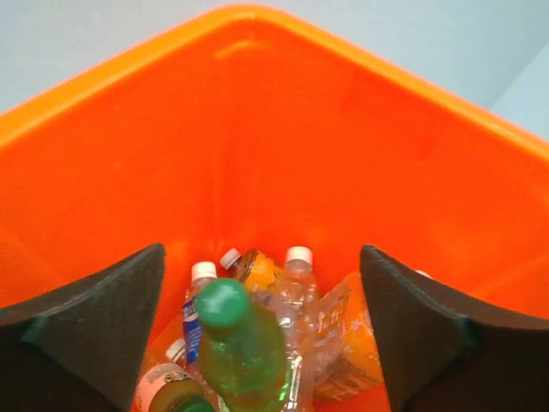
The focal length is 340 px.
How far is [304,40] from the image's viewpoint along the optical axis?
0.807ft

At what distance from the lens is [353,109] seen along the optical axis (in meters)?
0.26

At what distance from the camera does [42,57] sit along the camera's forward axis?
0.39 meters

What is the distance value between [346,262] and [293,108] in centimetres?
18.2

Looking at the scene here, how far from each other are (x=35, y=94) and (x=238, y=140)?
292 millimetres

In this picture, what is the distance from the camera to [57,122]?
172 mm

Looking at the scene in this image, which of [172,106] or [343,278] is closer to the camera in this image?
[172,106]

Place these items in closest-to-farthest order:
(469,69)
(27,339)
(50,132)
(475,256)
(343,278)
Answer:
1. (27,339)
2. (50,132)
3. (475,256)
4. (343,278)
5. (469,69)

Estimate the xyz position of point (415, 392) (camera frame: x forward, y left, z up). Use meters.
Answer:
(0.092, -0.038, -0.050)

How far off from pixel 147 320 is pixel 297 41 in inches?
8.54

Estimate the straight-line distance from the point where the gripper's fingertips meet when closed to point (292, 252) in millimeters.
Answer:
262

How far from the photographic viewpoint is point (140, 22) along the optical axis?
1.266ft

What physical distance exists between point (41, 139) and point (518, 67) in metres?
0.78

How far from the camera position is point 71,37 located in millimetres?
379

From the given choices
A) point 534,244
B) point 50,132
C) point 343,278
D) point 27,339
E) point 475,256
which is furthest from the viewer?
point 343,278

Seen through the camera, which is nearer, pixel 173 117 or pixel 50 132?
pixel 50 132

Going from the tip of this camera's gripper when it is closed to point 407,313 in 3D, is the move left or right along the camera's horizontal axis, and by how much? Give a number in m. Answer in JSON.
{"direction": "right", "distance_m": 0.044}

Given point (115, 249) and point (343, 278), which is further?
point (343, 278)

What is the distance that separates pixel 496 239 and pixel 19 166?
0.31 m

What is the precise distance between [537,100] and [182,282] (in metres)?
0.72

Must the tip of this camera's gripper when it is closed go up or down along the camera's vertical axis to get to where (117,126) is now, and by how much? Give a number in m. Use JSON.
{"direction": "up", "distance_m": 0.071}

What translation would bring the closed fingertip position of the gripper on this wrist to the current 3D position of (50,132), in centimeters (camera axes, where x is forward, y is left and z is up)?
(2.2, 11.0, 5.9)

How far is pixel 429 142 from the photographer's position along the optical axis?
244 millimetres

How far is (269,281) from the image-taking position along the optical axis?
1.356ft

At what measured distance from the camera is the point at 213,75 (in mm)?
259

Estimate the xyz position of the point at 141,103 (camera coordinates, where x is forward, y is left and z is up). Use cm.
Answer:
(21.4, 8.7, 6.8)

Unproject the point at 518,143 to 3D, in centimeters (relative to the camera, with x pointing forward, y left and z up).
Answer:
(21.2, -15.4, 4.2)
